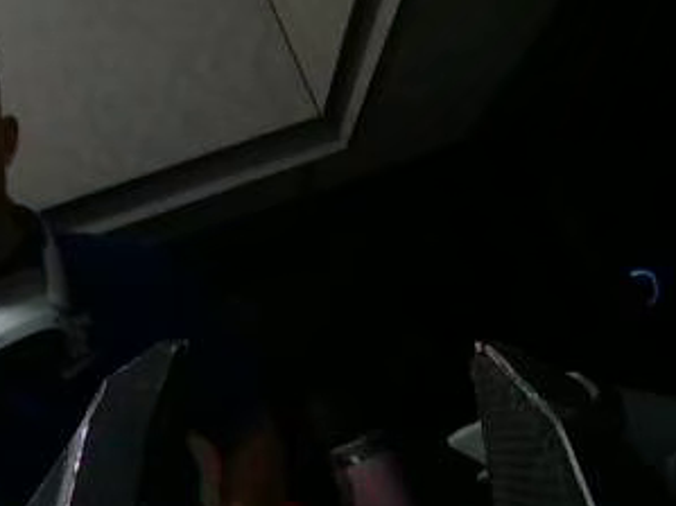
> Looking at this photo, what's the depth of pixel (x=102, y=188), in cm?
109.3 cm
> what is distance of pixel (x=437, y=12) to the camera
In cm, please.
91.3 cm
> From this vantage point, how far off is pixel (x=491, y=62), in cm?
113.2 cm
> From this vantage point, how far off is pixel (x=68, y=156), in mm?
1090 mm
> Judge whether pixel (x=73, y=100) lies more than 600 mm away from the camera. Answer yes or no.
Yes
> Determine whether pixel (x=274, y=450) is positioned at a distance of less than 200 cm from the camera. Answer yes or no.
Yes
